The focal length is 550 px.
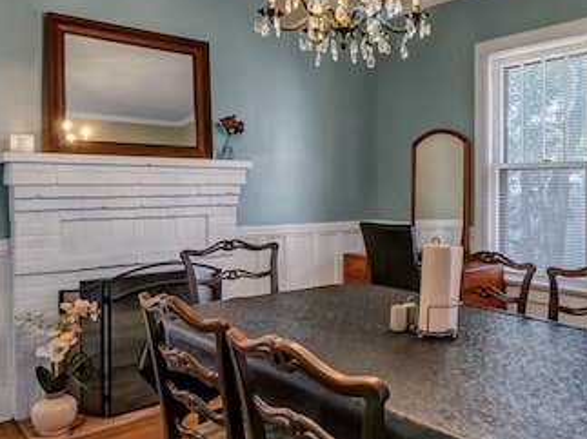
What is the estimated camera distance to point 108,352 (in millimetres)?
3386

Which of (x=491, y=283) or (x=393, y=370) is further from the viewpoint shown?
(x=491, y=283)

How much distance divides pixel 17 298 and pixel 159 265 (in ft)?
2.41

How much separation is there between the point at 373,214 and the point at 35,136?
2.55 m

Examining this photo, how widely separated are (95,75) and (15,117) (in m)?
0.48

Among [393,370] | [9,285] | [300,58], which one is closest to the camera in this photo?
[393,370]

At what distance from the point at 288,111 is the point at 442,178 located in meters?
1.30

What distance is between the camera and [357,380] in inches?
37.6

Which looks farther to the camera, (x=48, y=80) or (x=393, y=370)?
(x=48, y=80)

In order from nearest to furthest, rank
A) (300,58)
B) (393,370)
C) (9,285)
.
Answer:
(393,370) < (9,285) < (300,58)

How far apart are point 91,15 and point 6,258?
1470 mm

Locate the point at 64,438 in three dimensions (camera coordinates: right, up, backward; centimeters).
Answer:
(-111, -109, -311)

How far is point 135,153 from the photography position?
362cm

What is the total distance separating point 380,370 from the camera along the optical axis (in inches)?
58.7

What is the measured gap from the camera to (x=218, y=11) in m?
3.94

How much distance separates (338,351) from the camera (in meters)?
1.70

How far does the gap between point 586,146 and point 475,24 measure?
1.27 meters

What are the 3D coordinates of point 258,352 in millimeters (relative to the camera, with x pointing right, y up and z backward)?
(-61, -270, -1181)

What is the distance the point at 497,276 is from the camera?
356 cm

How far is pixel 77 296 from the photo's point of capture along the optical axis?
336cm

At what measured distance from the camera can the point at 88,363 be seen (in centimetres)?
336

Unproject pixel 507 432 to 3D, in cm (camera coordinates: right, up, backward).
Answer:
(43, -43, -108)
